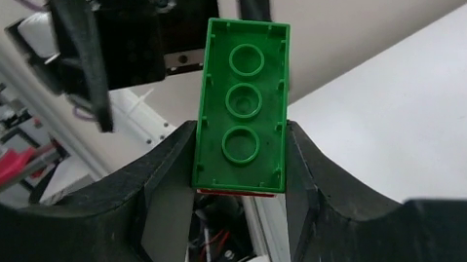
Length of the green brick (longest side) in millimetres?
62
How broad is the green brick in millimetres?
30
